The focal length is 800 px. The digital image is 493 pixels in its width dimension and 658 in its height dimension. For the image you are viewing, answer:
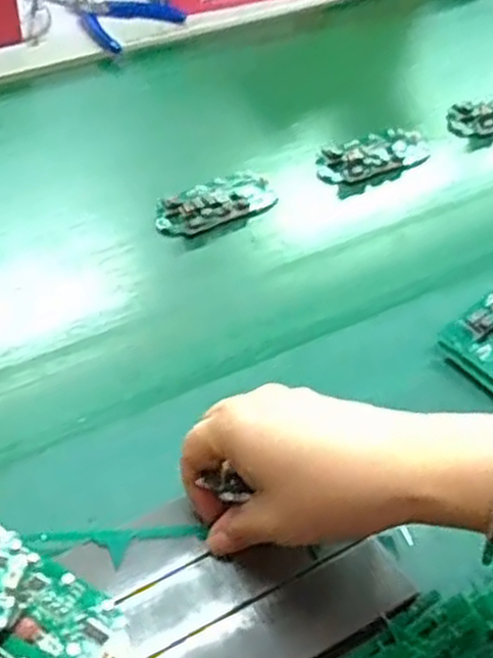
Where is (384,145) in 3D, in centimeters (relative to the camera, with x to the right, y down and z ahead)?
(10.8, -14.6, 66.8)

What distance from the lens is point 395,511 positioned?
12.28 inches

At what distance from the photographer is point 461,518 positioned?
308mm

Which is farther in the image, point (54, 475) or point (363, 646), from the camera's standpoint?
point (54, 475)

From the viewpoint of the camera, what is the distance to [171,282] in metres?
0.543

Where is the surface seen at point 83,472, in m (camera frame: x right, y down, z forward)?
(-0.089, 0.078, 0.422)

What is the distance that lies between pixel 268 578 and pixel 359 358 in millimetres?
173

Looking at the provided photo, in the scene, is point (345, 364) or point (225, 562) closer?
point (225, 562)

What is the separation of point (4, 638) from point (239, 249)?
0.346 meters

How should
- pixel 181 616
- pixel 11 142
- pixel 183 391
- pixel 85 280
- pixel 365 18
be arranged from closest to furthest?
pixel 181 616, pixel 183 391, pixel 85 280, pixel 11 142, pixel 365 18

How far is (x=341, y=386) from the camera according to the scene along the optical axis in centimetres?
48.4

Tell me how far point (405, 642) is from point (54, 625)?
165 millimetres

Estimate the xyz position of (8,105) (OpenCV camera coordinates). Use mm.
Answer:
(-231, -215, 763)

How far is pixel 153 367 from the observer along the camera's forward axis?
48.5 centimetres

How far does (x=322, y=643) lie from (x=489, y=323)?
0.762 ft

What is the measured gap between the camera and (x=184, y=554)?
1.259 feet

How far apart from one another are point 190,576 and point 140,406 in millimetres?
114

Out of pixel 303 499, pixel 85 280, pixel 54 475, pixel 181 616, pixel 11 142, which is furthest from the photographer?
pixel 11 142

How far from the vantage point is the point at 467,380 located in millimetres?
488

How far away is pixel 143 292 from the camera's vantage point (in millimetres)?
537

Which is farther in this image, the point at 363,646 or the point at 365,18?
the point at 365,18

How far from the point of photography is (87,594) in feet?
0.982

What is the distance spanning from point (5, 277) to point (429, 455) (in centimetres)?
33.9
